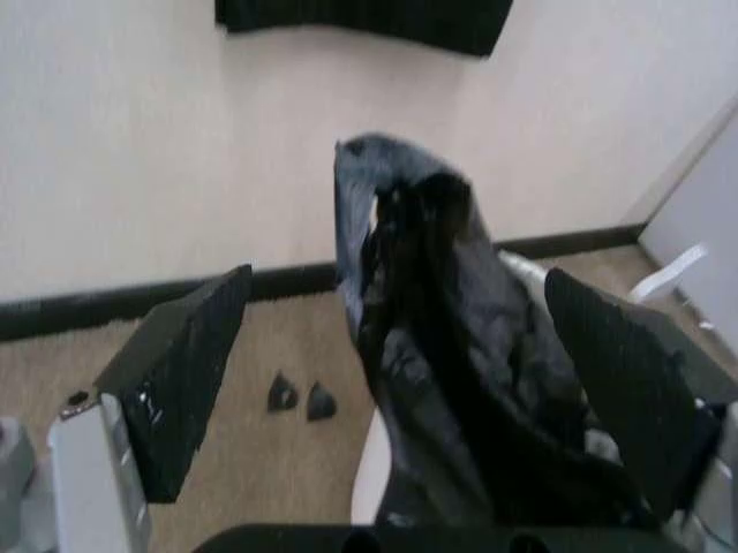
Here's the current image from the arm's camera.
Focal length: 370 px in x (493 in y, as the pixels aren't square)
What's the z-distance of pixel 403,32 from the camera? A rough figure will do. 409 millimetres
Estimate how far from the lens pixel 162,202 is. A rough figure will do. 468 millimetres
Has pixel 540,186 got more than 1000 millimetres of space between it and the camera? no
Give me the depth of pixel 516,95. A rough figure will do. 566 millimetres
At what distance from the camera does pixel 708,100 appear? A rough figure will do. 744 millimetres
Find the depth of pixel 685,78. A rough figure will do. 677 millimetres
Estimate depth: pixel 667,252. A rough figure will do. 931 millimetres
What is the direct line distance between pixel 667,252 and pixel 403,32? A rough figure will do. 900 millimetres
